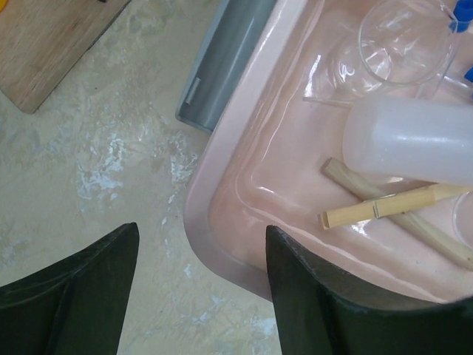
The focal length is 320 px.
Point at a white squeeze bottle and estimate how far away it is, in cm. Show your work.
Location: (423, 140)
Edges: (431, 180), (440, 102)
Apparent size = √((440 − 431)² + (180 − 102)²) = 79 px
Physical size ≈ 5.6 cm
Depth = focal length × physical size / apparent size = 320 × 5.6 / 79 = 22.7 cm
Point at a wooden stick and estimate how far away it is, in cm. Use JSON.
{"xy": [429, 234], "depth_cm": 26.6}
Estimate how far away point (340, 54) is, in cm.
26.2
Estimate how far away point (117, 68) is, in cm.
28.5
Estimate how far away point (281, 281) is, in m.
0.111
